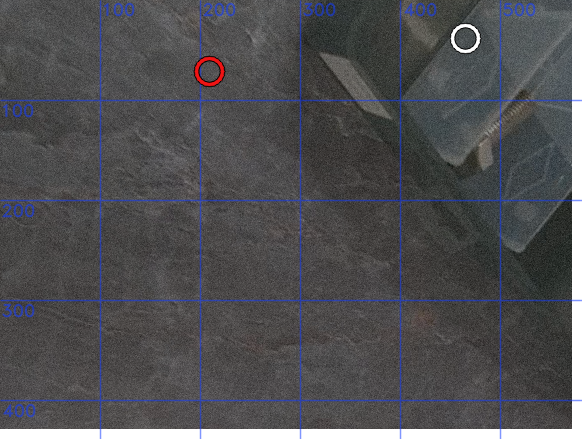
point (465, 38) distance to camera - 281 mm
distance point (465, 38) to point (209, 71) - 123 mm
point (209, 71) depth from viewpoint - 239 mm
